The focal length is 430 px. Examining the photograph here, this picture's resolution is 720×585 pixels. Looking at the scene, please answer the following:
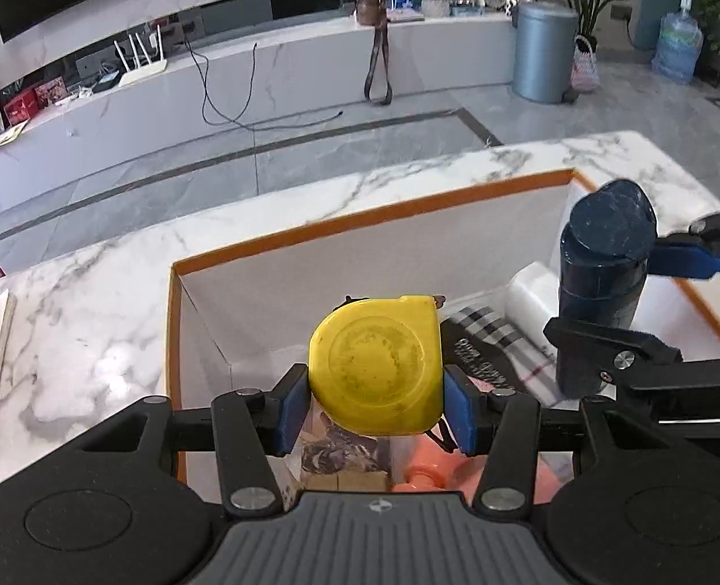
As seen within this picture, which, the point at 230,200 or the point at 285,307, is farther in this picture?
the point at 230,200

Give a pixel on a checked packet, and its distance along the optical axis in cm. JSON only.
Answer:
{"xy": [498, 343], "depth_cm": 29.2}

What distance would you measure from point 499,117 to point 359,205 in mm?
1208

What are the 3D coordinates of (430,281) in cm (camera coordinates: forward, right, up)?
(31.8, 5.3, 0.8)

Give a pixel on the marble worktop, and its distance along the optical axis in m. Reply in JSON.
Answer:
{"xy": [92, 320], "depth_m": 0.377}

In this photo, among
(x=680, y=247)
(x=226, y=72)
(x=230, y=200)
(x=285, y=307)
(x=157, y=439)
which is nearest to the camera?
(x=157, y=439)

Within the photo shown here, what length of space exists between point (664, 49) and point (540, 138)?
1.455 meters

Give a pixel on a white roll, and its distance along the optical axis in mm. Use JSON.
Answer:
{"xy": [535, 292], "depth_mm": 278}

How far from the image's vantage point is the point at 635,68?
1815mm

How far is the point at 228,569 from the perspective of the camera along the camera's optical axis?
45 mm

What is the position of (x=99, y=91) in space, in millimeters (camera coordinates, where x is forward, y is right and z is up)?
(1270, -1006, 748)

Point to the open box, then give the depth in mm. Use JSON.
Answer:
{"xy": [366, 226], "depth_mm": 265}

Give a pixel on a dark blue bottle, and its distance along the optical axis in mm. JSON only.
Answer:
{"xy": [603, 280], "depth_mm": 117}

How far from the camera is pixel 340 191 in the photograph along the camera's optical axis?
47.2 centimetres

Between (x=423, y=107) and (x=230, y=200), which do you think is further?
(x=423, y=107)

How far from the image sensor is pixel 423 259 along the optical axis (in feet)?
0.980

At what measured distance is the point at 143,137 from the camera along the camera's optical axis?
1395 millimetres

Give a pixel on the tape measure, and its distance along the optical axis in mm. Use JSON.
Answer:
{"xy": [376, 364], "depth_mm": 147}

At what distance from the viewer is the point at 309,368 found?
147 mm

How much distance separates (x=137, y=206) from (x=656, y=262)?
1.412m

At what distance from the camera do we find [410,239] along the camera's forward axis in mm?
282

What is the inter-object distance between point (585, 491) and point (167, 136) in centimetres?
168.2

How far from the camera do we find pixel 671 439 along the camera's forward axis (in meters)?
0.063
